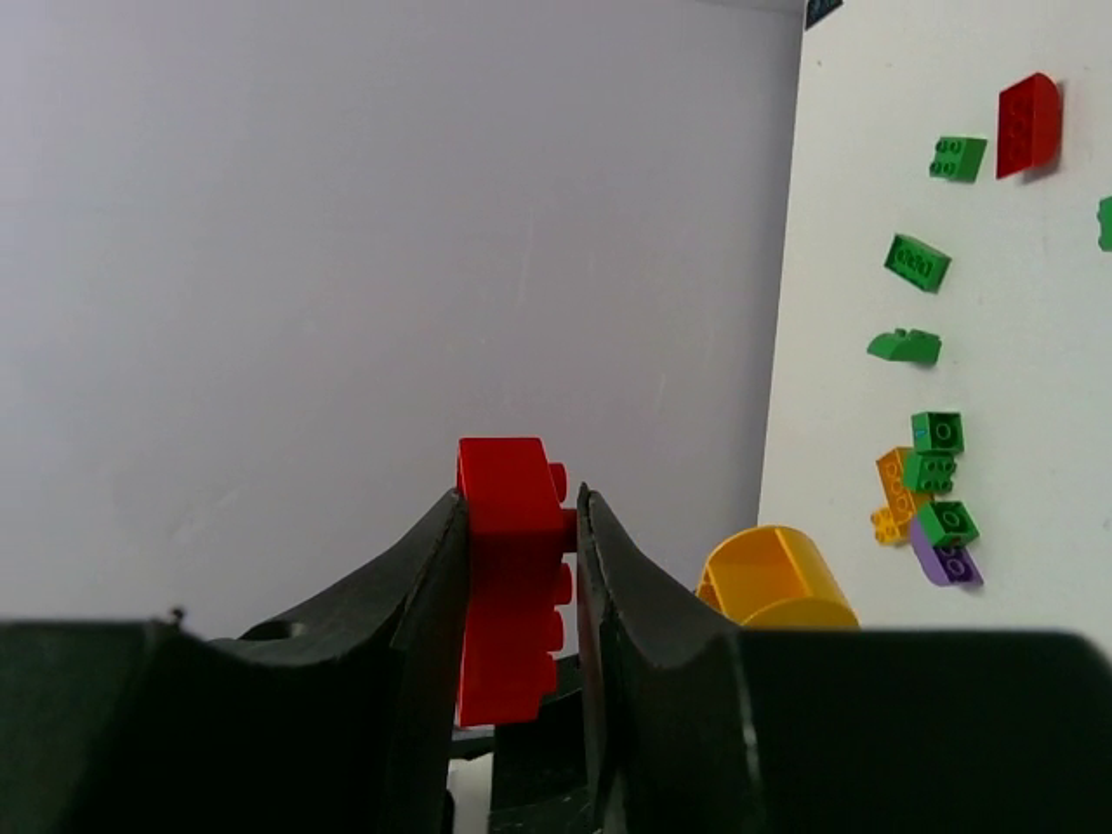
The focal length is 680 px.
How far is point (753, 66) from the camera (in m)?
0.833
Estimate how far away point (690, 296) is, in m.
0.864
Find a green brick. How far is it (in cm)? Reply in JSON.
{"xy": [935, 430], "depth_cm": 54.6}
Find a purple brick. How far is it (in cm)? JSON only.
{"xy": [947, 565], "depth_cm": 53.0}
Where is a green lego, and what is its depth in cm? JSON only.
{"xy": [916, 261], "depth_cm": 58.9}
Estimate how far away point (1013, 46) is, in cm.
50.5
